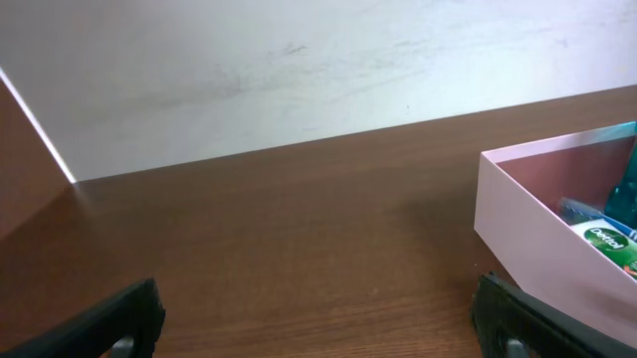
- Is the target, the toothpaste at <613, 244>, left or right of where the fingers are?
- Right
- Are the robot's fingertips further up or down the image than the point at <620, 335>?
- Up
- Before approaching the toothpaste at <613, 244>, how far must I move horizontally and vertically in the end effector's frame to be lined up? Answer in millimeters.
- 237 mm to the right and 88 mm down
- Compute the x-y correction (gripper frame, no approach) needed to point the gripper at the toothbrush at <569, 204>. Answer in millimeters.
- 253 mm to the right and 92 mm down
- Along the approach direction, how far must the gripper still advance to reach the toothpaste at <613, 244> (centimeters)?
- Roughly 13.8 cm
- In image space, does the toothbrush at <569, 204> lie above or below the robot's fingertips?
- Above
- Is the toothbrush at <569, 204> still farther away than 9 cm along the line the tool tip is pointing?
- Yes
